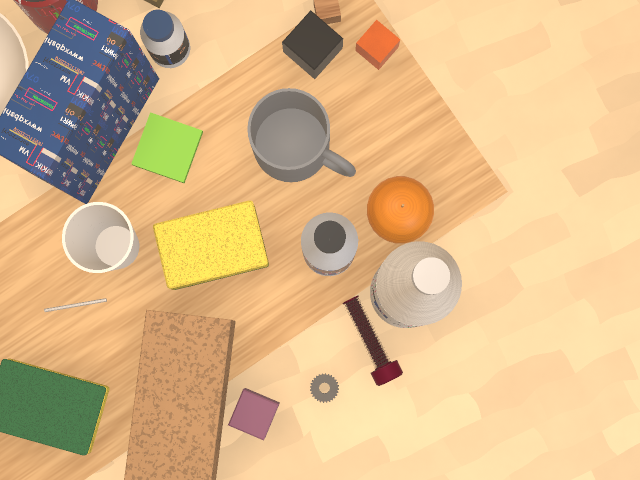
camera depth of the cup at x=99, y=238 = 1.26 m.
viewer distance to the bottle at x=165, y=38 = 1.19 m.
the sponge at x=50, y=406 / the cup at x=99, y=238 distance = 0.18 m.
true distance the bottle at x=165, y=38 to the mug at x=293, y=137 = 0.18 m.
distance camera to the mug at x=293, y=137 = 1.27 m.
